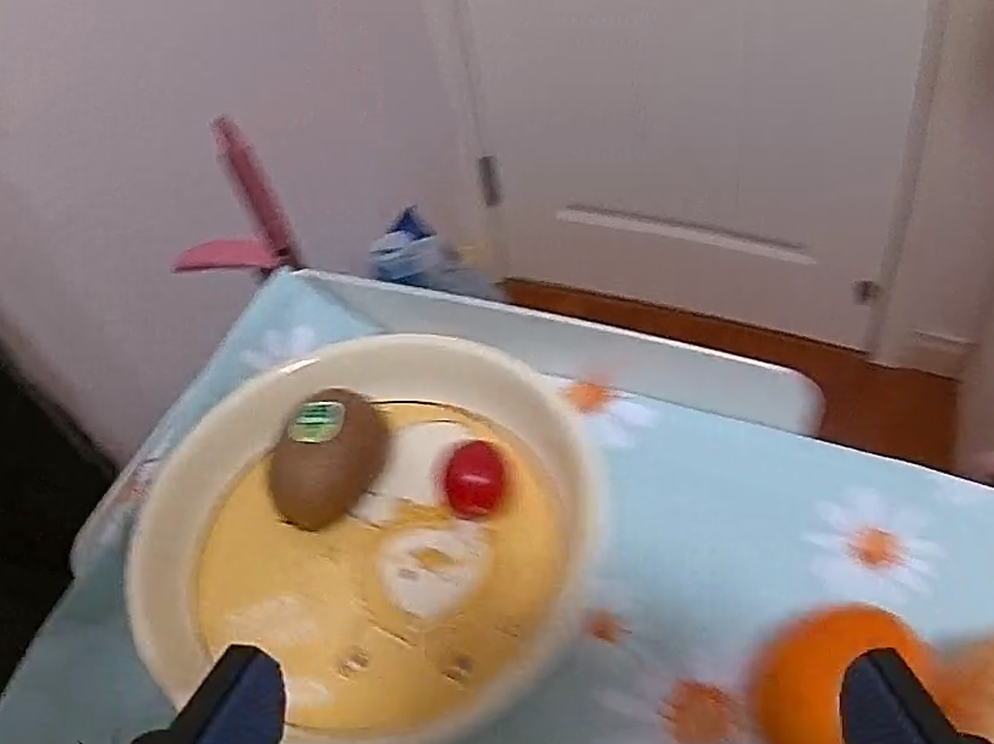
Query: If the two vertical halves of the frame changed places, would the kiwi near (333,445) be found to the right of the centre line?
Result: yes
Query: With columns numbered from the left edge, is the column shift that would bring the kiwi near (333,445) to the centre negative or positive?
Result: positive
